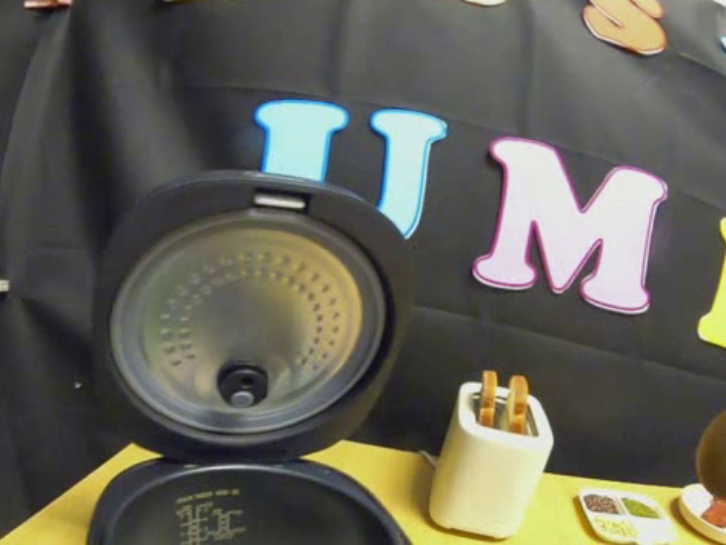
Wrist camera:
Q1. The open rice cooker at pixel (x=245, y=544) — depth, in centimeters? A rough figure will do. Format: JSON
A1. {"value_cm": 37}

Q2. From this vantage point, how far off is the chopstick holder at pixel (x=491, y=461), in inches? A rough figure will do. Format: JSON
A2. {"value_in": 21}

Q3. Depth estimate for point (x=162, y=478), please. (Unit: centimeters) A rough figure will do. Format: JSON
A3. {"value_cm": 33}

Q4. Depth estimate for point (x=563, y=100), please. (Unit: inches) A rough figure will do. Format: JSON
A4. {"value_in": 33}

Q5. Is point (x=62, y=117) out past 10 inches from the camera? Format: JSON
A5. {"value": true}

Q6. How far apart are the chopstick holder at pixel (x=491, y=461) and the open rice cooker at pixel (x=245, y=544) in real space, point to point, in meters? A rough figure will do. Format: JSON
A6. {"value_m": 0.31}

